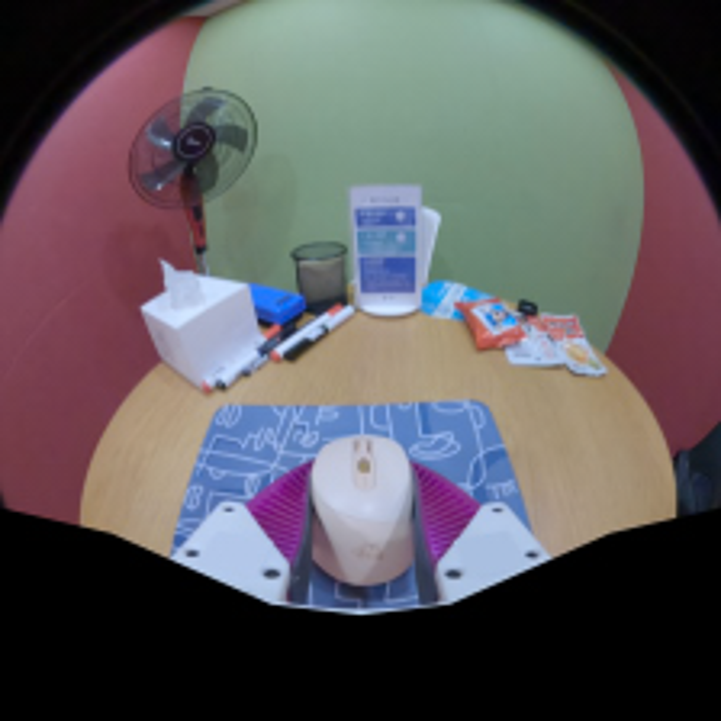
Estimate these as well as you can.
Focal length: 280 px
Query: distance from camera to point x=580, y=297 (centimetres)? A rough figure will do. Tell me briefly.
Result: Around 108cm.
Query: Does point x=281, y=249 lie farther from the camera than point x=400, y=407?
Result: yes
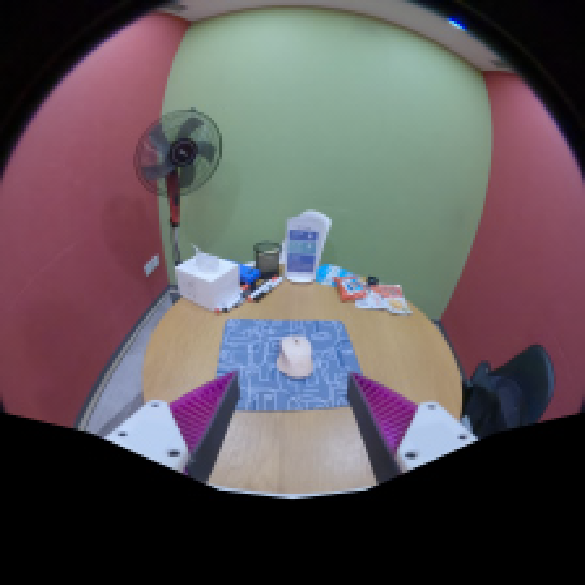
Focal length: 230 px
Query: distance from camera to point x=299, y=186 (centimetres)? A rough figure will do. Tell me briefly.
Result: Around 130cm.
Query: Does point x=374, y=252 lie farther from the camera than point x=265, y=479?
Result: yes
